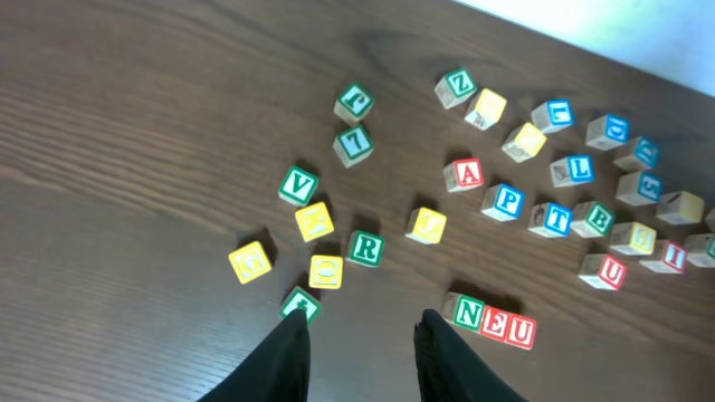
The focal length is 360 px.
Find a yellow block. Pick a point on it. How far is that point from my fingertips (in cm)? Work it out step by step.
Where the fingertips would meet: pixel (356, 329), depth ~ 9.5 cm
Yellow block: pixel (249, 260), depth ~ 33.4 cm
Ahead = object depth - fingertip depth = 33.4 - 9.5 = 23.9 cm
Right of the fingertips ~ -10.1 cm
Down from the fingertips ~ 2.1 cm
Total distance = sqrt(ahead**2 + right**2 + down**2) = sqrt(23.9**2 + (-10.1)**2 + 2.1**2) = 26.0 cm
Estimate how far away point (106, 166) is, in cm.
35.2
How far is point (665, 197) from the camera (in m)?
0.452
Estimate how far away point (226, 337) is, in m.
0.348
